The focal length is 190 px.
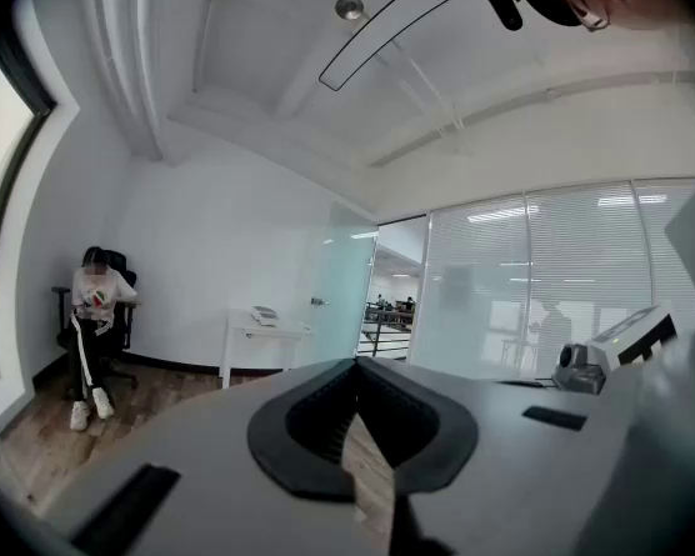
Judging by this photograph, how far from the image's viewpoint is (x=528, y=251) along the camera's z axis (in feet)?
4.319

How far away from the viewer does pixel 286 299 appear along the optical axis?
218.3cm

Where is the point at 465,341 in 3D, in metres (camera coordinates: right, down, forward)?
(1.174, 0.652, 1.661)

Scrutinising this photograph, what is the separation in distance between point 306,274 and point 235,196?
3.974ft

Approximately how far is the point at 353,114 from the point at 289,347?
3199 millimetres

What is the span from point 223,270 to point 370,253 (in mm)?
2016

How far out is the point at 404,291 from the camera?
4.277m

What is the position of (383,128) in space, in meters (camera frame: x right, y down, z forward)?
(0.502, -2.147, 2.217)

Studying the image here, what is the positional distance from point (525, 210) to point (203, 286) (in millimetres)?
3277

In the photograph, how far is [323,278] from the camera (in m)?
2.440

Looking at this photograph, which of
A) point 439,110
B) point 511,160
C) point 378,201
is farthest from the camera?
point 378,201

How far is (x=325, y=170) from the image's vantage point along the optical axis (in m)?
2.502

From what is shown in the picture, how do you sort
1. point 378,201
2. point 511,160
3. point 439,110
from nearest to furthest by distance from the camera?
point 511,160 → point 439,110 → point 378,201

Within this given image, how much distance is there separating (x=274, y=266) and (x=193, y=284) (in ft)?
2.874

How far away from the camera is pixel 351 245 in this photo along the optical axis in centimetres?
267.0

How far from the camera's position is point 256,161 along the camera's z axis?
6.030 feet

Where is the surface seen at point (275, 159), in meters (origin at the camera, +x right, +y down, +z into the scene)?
(-0.886, -1.438, 1.978)

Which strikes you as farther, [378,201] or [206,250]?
[378,201]

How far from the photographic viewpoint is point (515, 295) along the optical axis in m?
1.371

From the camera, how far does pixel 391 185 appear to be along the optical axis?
278.3 cm

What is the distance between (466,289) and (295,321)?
1.836 meters

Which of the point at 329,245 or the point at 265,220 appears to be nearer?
the point at 265,220

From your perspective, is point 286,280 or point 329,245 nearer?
point 286,280
